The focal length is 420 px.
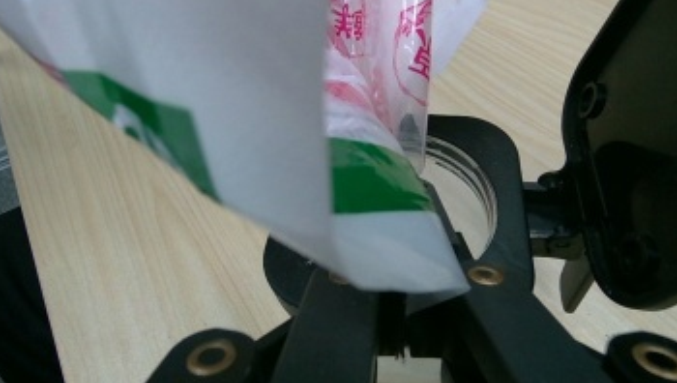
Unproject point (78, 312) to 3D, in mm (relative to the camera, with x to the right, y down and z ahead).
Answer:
(-124, 58, 206)

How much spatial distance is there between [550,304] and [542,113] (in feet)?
0.405

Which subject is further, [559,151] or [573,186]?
[559,151]

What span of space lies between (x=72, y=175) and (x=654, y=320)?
0.315 meters

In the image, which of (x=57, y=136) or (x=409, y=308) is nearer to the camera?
(x=409, y=308)

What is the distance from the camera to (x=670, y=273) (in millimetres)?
78

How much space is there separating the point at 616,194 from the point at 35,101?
1.162ft

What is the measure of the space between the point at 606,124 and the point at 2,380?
35.2 cm

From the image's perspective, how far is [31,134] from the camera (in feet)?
0.931

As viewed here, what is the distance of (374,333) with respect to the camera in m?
0.062

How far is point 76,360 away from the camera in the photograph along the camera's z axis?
0.631 feet

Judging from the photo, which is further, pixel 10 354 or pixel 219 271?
pixel 10 354

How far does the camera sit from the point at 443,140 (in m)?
0.138

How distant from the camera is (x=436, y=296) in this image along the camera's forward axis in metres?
0.074

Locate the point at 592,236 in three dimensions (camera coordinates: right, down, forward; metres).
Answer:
(0.064, 0.011, 0.103)

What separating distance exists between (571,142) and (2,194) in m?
1.367

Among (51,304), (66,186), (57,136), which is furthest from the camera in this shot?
(57,136)

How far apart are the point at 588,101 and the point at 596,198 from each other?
0.029 meters

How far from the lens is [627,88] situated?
10.0 cm

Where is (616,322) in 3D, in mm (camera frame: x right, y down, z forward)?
(120, 56, 177)

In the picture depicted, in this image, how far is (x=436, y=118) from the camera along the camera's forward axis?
143 millimetres

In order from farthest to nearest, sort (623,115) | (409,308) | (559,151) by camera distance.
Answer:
(559,151) > (623,115) > (409,308)

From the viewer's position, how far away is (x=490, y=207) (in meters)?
0.123
